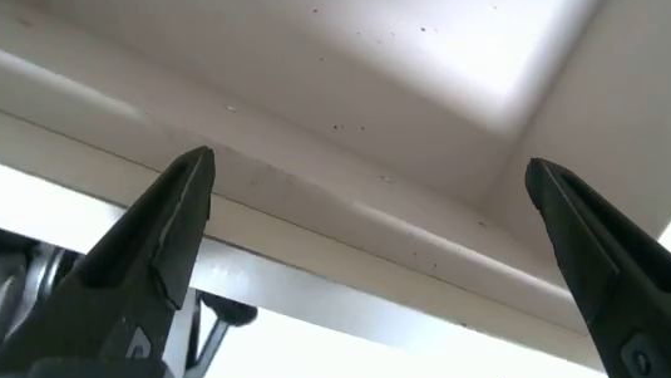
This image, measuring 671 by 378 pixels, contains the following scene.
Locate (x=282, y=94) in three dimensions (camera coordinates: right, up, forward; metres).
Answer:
(-0.035, 0.063, 0.276)

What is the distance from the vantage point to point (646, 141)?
21.1 cm

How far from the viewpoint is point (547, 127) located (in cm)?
28.5

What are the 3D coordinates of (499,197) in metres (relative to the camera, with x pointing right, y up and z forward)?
(0.121, -0.006, 0.300)

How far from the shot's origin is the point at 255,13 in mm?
258

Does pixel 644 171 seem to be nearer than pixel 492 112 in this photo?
Yes

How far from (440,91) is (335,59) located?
0.260ft

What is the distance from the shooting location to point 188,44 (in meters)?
0.257

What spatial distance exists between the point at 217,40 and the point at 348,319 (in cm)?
19.8

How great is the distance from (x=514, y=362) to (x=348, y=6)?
223mm

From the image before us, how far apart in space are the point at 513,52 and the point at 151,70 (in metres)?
0.242

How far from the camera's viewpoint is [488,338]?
0.160 meters

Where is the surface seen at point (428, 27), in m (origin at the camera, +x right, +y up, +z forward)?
(0.063, 0.111, 0.276)

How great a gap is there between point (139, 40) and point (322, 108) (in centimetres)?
12.1

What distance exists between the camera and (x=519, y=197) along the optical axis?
10.90 inches

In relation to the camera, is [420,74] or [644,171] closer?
[644,171]

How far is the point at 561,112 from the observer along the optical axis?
0.278 metres

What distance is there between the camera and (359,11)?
0.875ft

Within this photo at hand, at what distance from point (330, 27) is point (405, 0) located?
53 millimetres

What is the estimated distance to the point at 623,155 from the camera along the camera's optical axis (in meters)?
0.221

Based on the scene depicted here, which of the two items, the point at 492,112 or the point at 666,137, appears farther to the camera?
the point at 492,112
